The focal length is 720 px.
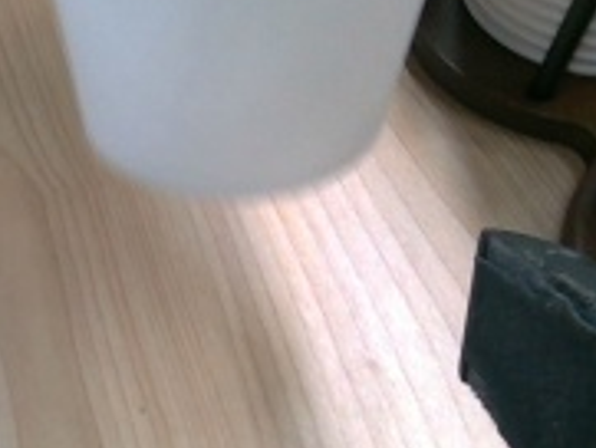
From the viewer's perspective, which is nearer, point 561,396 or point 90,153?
point 561,396

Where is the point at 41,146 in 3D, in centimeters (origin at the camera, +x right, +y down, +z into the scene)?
(-8.2, -2.5, 21.9)

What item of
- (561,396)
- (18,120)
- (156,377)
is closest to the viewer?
(561,396)

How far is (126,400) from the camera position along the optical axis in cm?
17.8

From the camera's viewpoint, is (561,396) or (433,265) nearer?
(561,396)

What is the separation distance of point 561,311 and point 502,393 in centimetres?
1.7

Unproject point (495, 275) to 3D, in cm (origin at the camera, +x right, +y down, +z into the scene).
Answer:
(2.4, 0.6, 9.6)

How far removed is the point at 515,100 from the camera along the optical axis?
8.53 inches

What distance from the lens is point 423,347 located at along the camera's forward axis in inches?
7.46

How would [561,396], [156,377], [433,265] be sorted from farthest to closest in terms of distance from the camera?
[433,265]
[156,377]
[561,396]

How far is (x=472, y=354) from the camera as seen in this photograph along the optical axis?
0.103 meters

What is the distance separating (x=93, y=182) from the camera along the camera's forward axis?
213 millimetres

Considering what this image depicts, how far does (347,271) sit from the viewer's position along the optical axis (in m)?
0.200

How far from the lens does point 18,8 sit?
252 millimetres

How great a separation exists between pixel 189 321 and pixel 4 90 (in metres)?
0.108

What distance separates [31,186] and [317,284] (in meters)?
0.092

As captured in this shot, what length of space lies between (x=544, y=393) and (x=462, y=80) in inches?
5.90

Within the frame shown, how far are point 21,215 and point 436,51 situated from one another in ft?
0.441

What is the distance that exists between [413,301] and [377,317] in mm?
11

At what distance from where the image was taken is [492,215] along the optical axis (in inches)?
8.29

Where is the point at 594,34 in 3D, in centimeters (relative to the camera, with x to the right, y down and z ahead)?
(7.6, -5.0, 20.5)

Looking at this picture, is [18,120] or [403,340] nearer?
[403,340]

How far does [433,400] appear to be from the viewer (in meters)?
0.182
